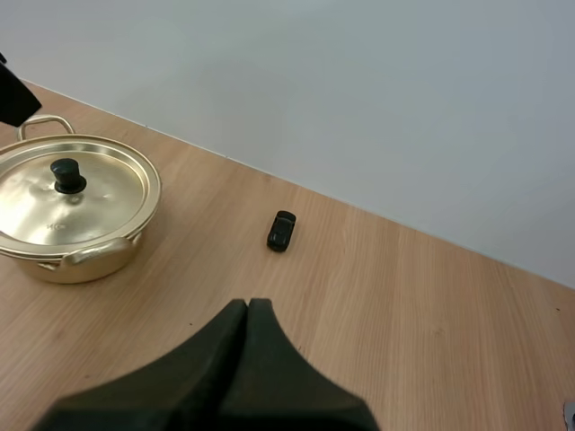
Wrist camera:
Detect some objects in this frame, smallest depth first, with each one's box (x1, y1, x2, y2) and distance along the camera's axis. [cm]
gold metal pot: [0, 115, 161, 284]; 32.2 cm
black toy car: [267, 211, 296, 251]; 42.9 cm

